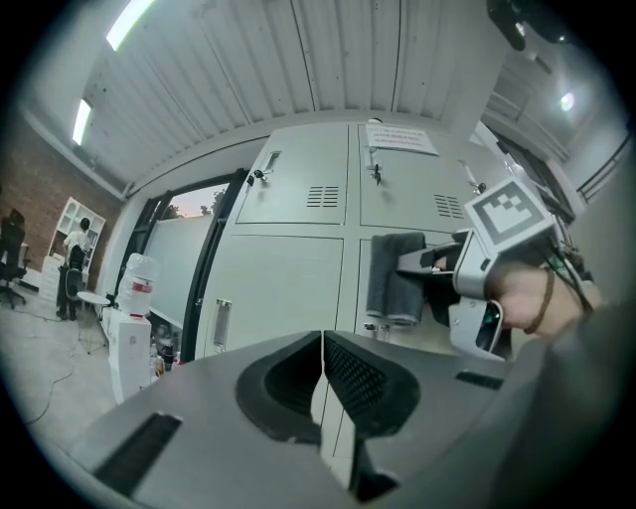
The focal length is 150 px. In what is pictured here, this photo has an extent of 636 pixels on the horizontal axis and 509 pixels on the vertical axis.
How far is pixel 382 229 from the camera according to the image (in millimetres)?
274

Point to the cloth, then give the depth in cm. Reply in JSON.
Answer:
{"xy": [397, 277], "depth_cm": 20.3}

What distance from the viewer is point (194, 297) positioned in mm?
1024

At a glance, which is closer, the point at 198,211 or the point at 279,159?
the point at 279,159

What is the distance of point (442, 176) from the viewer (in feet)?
0.979

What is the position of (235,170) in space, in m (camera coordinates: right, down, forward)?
(-1.031, -1.047, 1.556)

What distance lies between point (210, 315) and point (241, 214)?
24.5cm

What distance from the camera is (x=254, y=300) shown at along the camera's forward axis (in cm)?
26.3

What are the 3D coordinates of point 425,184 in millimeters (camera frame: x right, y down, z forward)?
(257, -172, 297)

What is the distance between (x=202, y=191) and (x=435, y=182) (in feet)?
8.145

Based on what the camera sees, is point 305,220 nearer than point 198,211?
Yes

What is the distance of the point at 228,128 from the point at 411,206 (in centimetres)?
211.0

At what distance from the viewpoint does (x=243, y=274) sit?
0.931ft

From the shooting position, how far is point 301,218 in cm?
30.9

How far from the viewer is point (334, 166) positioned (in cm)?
35.1

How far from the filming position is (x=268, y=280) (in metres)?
0.272

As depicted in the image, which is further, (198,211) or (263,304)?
(198,211)

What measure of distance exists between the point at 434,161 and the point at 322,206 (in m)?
0.356
